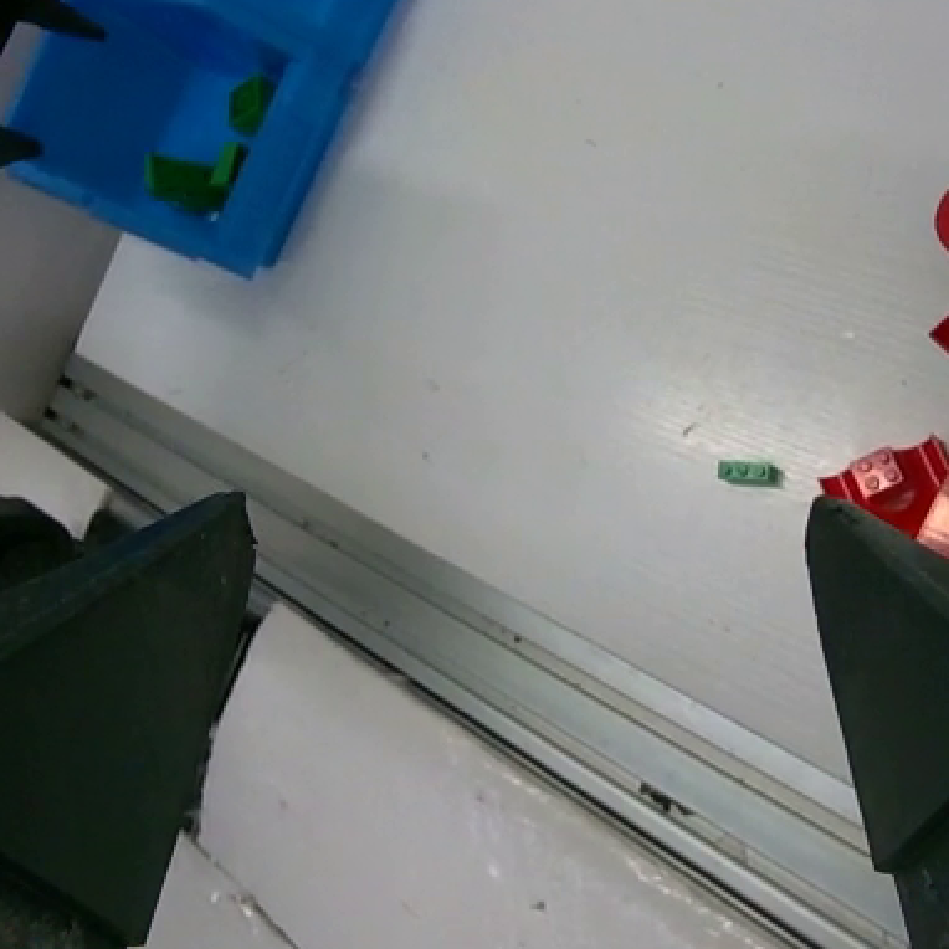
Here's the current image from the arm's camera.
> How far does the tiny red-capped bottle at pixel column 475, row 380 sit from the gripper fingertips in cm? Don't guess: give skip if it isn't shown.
skip
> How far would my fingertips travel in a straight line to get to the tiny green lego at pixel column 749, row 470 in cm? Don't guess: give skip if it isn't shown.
29.2
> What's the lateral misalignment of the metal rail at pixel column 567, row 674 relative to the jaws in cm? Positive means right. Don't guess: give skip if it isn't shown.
0.7
